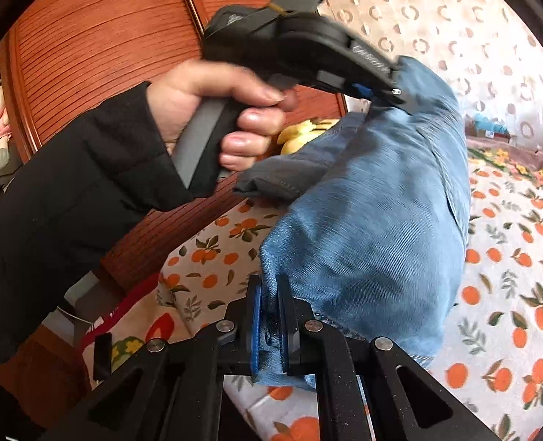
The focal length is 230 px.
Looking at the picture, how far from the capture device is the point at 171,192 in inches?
6.02

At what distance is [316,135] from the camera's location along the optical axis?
0.802m

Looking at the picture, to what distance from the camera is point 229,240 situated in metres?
0.321

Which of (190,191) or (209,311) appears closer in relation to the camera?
(190,191)

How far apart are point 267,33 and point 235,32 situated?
1.8cm

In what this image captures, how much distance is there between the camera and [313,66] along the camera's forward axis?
105 millimetres

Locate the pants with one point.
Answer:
(372,217)

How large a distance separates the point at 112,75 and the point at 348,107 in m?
1.232

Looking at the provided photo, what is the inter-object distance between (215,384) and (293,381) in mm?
71

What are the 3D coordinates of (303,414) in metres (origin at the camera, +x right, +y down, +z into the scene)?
(0.024, 0.139, 0.119)

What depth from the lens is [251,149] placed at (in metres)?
0.150

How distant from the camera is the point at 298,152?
0.387 metres

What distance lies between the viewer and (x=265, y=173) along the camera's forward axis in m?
0.340

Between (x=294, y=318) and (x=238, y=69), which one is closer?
(x=294, y=318)

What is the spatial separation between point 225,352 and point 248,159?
0.411 feet

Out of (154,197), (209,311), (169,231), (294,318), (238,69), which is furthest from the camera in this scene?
(169,231)

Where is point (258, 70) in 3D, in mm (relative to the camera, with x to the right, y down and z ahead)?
(-7, -86, 111)

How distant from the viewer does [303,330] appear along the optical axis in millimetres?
79
